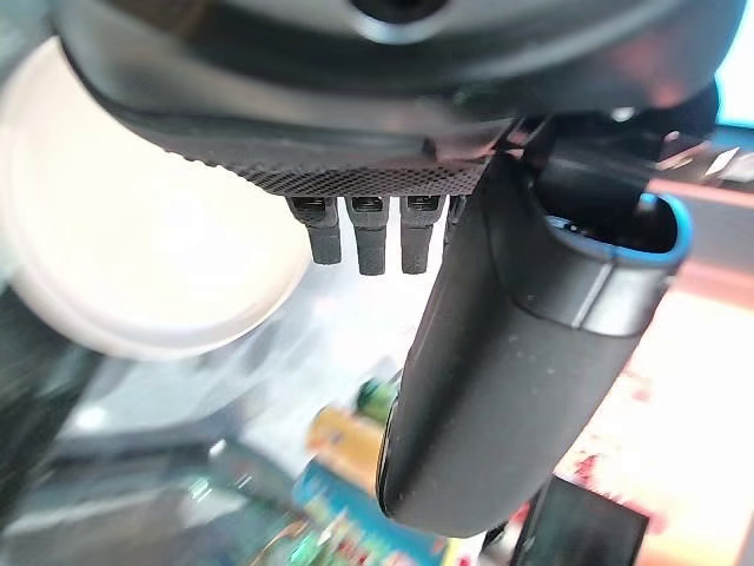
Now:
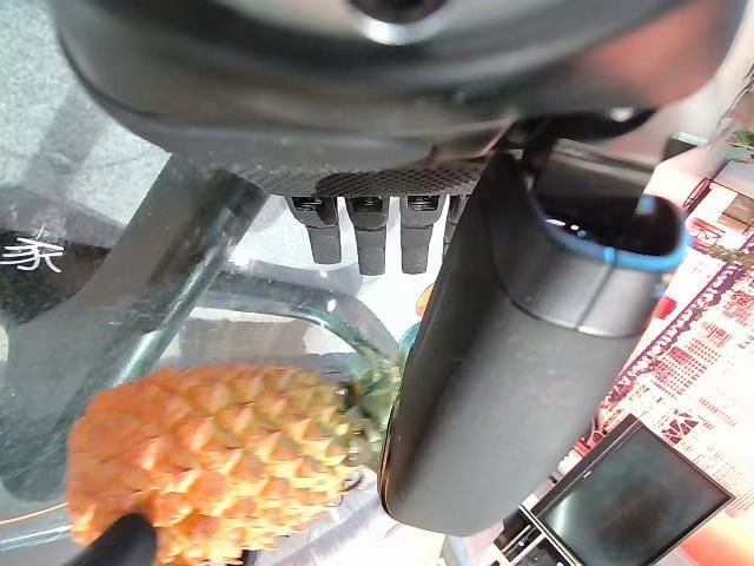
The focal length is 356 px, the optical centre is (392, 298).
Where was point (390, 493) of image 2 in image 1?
on the gripper
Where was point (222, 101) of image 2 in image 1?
on the gripper
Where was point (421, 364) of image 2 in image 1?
on the gripper
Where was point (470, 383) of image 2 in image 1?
on the gripper
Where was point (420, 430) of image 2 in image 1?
on the gripper
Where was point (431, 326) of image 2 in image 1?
on the gripper
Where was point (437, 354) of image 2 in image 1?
on the gripper
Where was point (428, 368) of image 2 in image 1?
on the gripper
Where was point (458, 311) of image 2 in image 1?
on the gripper
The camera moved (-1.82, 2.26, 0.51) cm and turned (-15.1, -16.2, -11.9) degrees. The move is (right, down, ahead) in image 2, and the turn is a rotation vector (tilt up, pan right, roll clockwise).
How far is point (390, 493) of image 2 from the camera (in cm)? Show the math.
In image 1: it moves with the camera, so can't triangulate
Depth: about 9.0 cm
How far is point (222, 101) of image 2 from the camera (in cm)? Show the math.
In image 1: it moves with the camera, so can't triangulate
Depth: about 4.9 cm
